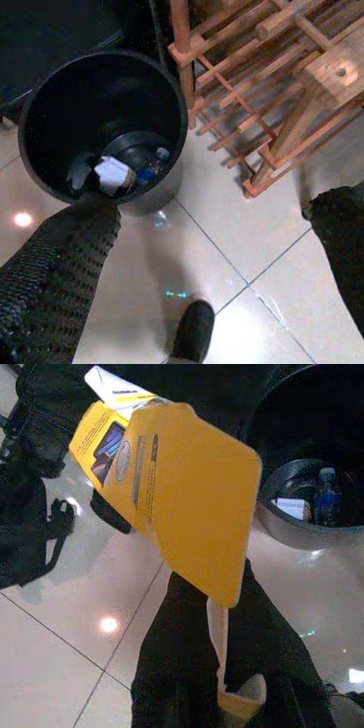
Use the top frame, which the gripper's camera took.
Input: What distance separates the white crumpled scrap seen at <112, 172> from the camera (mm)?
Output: Looks like 671 millimetres.
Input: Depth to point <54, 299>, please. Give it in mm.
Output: Somewhere near 64 millimetres.
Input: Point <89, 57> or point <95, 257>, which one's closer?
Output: Point <95, 257> is nearer.
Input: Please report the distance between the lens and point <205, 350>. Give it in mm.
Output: 565 millimetres.
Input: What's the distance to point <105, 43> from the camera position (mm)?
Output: It's 504 millimetres away.
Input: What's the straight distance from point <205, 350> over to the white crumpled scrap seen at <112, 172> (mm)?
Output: Around 402 millimetres.
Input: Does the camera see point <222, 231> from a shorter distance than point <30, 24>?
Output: Nope.
